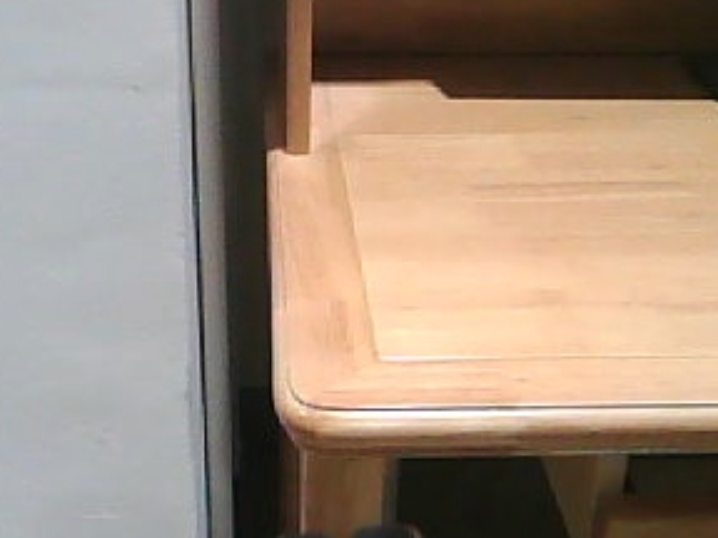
Input: From where this photo was taken, how far away is pixel x=415, y=247 in meters? Use a full sentence.
Output: The camera depth at pixel x=415, y=247 is 0.663 m.
Input: Judge whether pixel x=564, y=330 lies more than 0.3 m away from the camera. (Y/N)
Output: Y
Input: I wonder if pixel x=372, y=282 is further away from the camera than pixel x=392, y=83. (Y/N)
Output: N
Input: If I drew a straight line from pixel x=392, y=83 to pixel x=125, y=444, how long would it be in meters? Use a full sentence.
Output: The Euclidean distance from pixel x=392, y=83 to pixel x=125, y=444 measures 0.324 m.
Input: Is pixel x=547, y=447 less than 0.2 m from the camera? (Y/N)
Output: N
Input: What distance separates pixel x=123, y=78 from the camera in meters? Use a full sentence.
Output: Pixel x=123, y=78 lies at roughly 0.741 m from the camera.
Input: Work out how far pixel x=125, y=444 is from the camera's viewpoint. In meters, please. Use a full sentence.
Output: The estimated depth of pixel x=125, y=444 from the camera is 0.852 m.
